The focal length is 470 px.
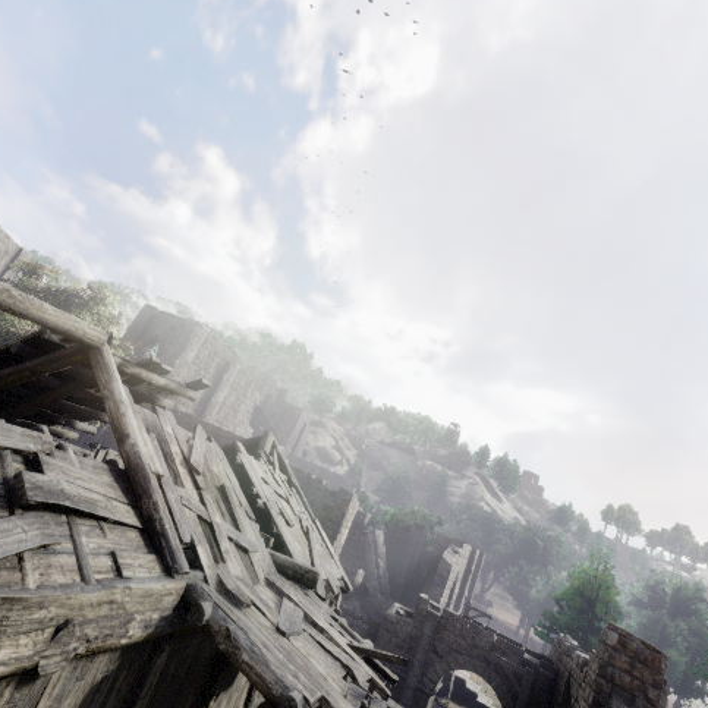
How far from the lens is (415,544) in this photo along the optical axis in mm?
40506

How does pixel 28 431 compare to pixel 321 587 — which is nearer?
pixel 28 431

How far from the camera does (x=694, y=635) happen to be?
49.2 m

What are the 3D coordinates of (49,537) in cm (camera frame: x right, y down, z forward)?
(-383, 228, 585)

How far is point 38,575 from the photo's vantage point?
5.50 metres

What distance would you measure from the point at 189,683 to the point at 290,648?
227cm

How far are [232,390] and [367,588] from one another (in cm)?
1806

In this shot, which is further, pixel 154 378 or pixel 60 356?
pixel 154 378

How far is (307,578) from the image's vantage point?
11649mm

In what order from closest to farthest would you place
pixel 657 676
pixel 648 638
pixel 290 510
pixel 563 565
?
pixel 657 676 < pixel 290 510 < pixel 648 638 < pixel 563 565

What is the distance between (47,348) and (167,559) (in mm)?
6009

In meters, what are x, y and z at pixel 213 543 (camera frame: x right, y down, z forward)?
(-2.76, 3.65, 9.25)

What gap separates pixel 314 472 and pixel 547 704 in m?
45.1

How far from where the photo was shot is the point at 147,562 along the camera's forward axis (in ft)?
24.1

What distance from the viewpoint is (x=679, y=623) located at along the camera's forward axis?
44.6 m

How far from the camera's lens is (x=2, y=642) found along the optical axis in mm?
4886

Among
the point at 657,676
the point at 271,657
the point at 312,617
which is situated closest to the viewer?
the point at 271,657

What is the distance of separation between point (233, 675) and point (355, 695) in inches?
303

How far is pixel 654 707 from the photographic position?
1188 centimetres

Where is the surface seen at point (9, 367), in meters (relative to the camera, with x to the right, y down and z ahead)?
(-7.77, 0.30, 10.21)

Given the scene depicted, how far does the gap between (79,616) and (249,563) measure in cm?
455

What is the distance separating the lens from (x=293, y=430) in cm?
6430
